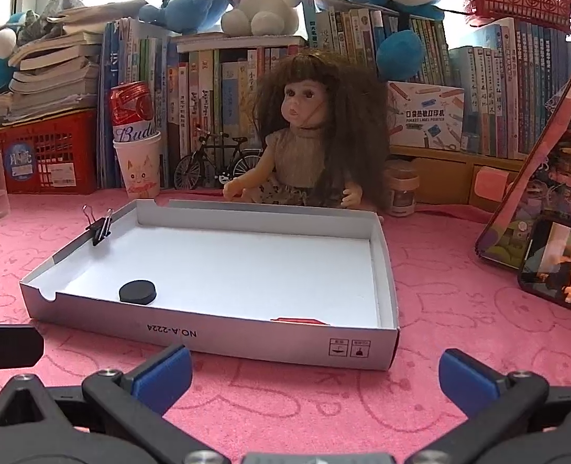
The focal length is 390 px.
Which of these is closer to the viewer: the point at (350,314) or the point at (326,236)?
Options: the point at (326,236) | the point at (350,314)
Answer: the point at (350,314)
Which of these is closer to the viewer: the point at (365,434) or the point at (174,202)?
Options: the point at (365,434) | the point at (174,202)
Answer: the point at (365,434)
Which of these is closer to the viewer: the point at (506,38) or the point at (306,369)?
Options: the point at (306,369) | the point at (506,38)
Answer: the point at (306,369)
